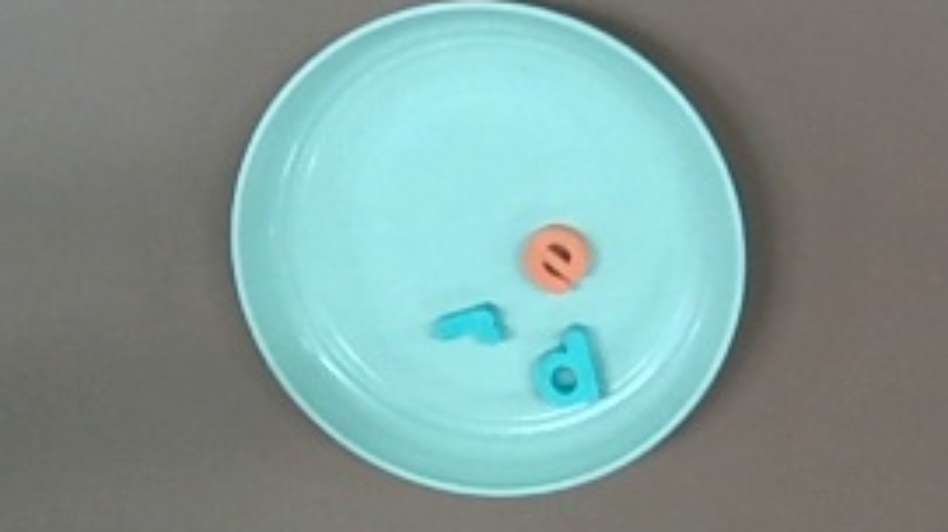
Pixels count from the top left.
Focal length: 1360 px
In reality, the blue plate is 19.8 cm wide.
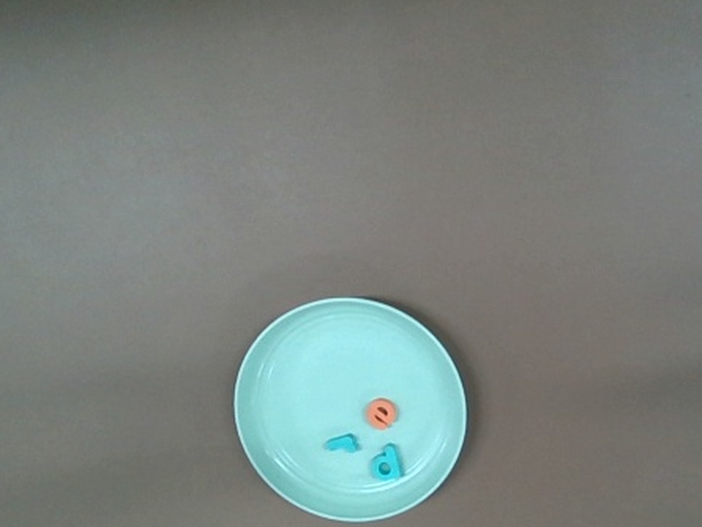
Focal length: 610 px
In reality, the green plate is 19.8 cm wide.
